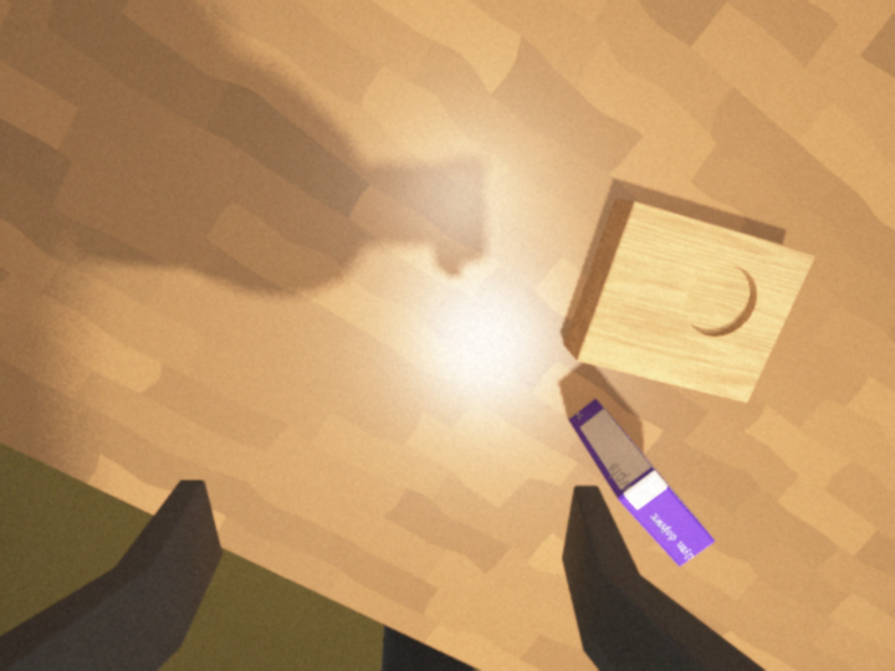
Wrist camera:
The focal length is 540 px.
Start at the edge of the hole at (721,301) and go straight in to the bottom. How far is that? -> 0.5 cm
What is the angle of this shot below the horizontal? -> 73°
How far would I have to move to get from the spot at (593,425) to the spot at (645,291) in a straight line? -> 6.0 cm
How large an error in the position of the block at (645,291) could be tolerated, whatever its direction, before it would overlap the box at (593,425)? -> 2.0 cm
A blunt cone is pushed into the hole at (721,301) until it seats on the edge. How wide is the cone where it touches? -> 2.9 cm
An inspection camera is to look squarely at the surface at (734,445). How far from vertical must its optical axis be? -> 0°
